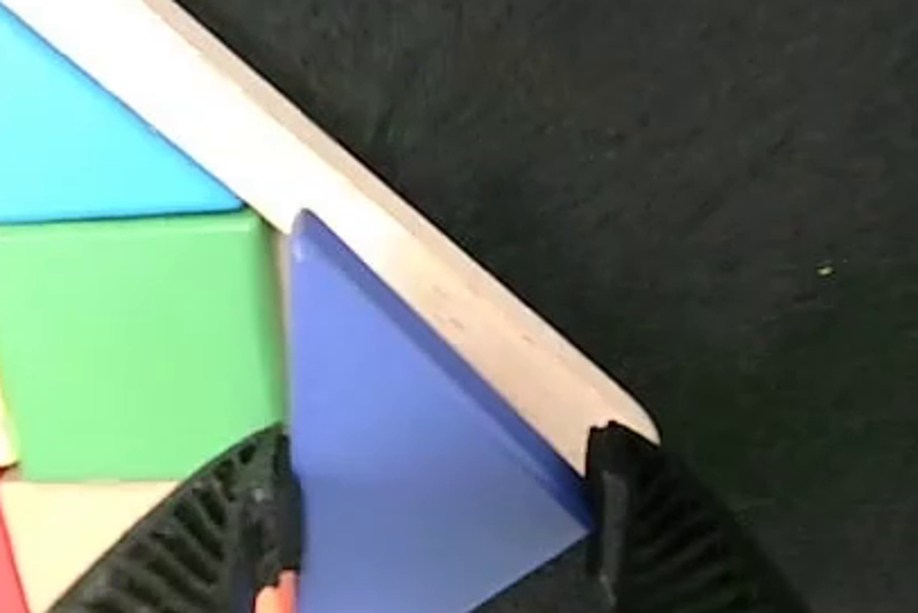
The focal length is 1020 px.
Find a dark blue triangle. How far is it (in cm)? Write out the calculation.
Pixel: (403, 458)
Endpoints: (293, 465), (562, 460)
Apparent span = sqrt((562 - 293)^2 + (465 - 460)^2) = 269 px
Actual span: about 3.2 cm
Depth = focal length * actual span / apparent span = 1020 * 3.2 / 269 = 12.1 cm
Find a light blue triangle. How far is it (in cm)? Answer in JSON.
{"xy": [41, 107], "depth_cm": 11.9}
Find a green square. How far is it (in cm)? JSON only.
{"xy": [118, 347], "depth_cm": 13.0}
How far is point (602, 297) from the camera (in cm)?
13.1
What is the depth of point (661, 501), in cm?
11.1
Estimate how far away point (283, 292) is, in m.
0.129
